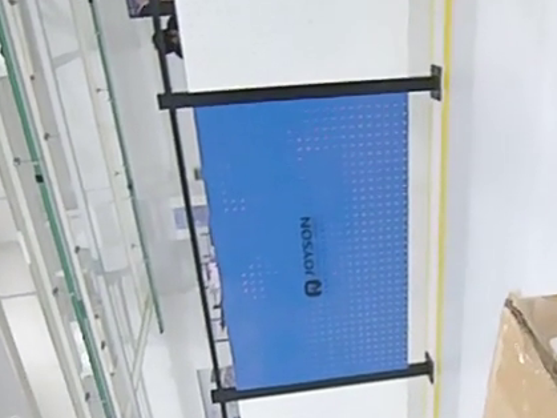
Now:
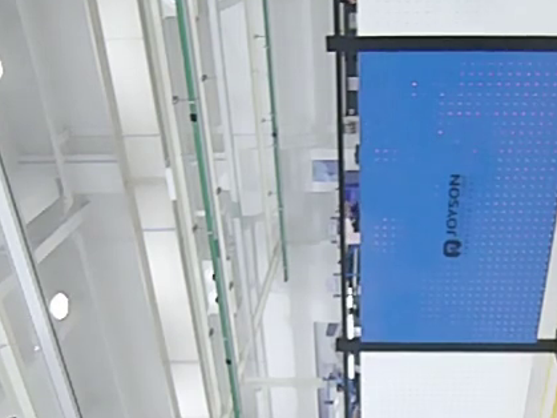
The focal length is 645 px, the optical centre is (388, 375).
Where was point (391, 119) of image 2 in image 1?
[237, 165]
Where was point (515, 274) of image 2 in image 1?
[381, 305]
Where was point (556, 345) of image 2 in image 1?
[427, 367]
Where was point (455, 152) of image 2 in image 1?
[305, 194]
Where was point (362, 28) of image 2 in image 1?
[191, 83]
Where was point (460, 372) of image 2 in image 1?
[343, 406]
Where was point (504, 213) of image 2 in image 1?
[362, 247]
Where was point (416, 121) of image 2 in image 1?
[262, 168]
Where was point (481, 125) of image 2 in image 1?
[327, 166]
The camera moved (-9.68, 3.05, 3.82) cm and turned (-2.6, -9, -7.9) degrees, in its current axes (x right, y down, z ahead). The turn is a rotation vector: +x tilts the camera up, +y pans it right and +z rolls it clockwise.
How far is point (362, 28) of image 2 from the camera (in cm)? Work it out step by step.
Match in image 1: (191, 83)
Lens distortion: too large to triangulate
Depth by eye ≈ 254.0 cm
